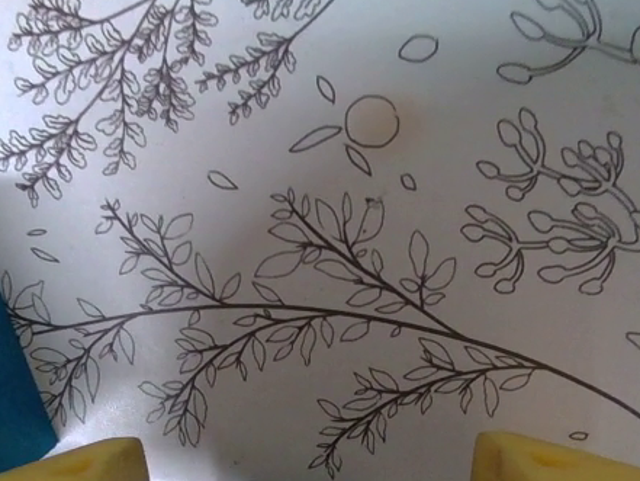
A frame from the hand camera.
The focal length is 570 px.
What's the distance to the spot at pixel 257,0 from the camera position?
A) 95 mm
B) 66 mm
A) 95 mm
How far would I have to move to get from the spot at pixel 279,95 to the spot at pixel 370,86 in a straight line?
15 mm
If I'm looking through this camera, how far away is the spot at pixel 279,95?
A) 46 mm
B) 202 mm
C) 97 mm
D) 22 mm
C) 97 mm
